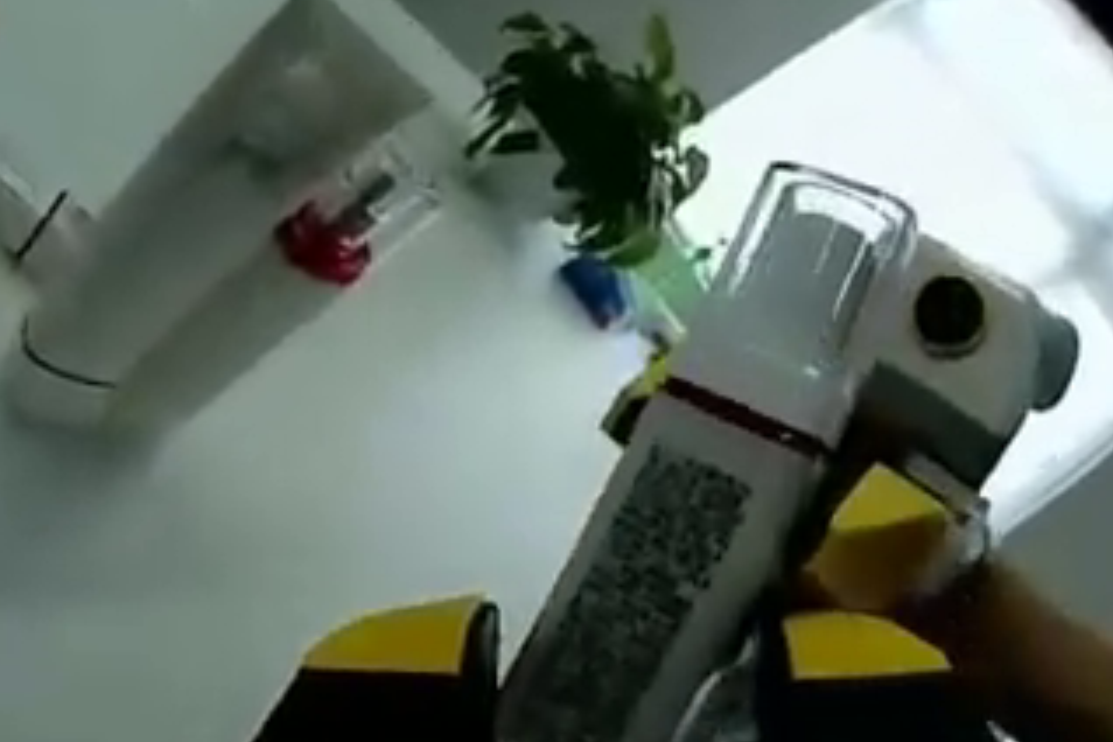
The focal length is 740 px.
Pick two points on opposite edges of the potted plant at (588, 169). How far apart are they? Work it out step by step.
Actual size ≈ 32.7 cm
Edges: (588, 36), (588, 253)
Size in pixels = 253 - 36 = 217 px
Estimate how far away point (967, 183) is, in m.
2.387
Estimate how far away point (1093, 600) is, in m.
1.915
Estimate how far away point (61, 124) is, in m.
0.295
